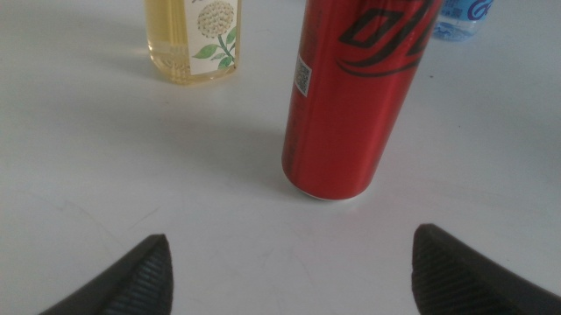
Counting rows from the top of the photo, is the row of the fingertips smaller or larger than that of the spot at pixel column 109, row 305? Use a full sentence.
The row number is smaller for the fingertips.
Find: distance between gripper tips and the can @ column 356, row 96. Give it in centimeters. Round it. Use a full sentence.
Measured from the fingertips, the can @ column 356, row 96 is 9 cm away.
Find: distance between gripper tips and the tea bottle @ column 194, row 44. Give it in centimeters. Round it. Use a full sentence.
Measured from the fingertips, the tea bottle @ column 194, row 44 is 21 cm away.
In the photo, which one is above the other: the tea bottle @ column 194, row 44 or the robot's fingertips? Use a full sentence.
In the photo, the tea bottle @ column 194, row 44 is above the robot's fingertips.
